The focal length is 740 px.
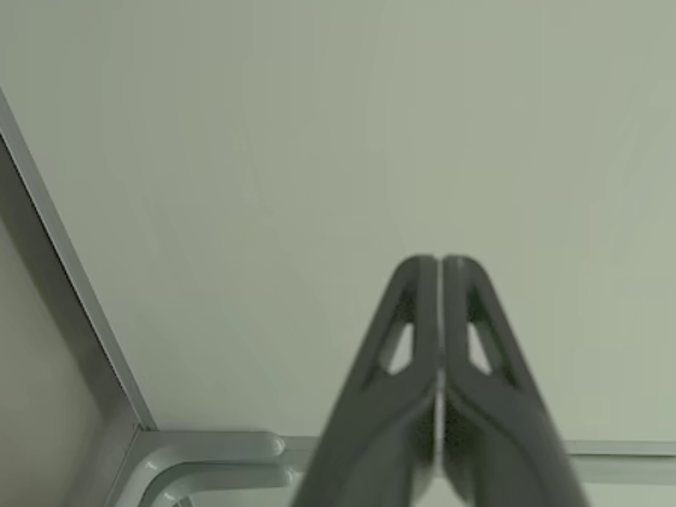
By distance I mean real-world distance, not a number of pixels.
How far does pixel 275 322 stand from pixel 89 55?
31.0 cm

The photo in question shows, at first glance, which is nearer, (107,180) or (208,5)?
(208,5)

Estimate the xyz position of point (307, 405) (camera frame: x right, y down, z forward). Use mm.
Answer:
(-32, 170, 836)

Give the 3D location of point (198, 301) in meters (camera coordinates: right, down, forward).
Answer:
(-0.139, 0.048, 0.765)

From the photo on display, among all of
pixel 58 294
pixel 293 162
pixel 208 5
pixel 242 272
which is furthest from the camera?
pixel 58 294

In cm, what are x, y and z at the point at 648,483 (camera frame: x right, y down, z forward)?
(35.6, 26.5, 81.2)

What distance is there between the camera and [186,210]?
69.5 centimetres

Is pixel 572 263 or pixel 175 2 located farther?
pixel 572 263

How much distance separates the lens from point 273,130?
62.5 cm

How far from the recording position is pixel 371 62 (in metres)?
0.572

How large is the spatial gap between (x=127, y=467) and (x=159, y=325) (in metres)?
0.250

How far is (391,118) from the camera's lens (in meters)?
0.598

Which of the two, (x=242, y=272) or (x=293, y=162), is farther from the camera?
(x=242, y=272)

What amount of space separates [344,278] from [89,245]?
25.0 centimetres

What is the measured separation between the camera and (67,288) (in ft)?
2.884

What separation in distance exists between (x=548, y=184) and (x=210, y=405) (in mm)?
472

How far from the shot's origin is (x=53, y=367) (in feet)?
2.791

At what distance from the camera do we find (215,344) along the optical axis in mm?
801

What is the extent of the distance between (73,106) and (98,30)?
0.078 meters

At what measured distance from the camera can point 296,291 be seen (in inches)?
28.95

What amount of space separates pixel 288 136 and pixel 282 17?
103 millimetres

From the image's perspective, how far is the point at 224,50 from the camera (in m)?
0.589

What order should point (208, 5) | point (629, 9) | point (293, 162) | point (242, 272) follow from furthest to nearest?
1. point (242, 272)
2. point (293, 162)
3. point (208, 5)
4. point (629, 9)
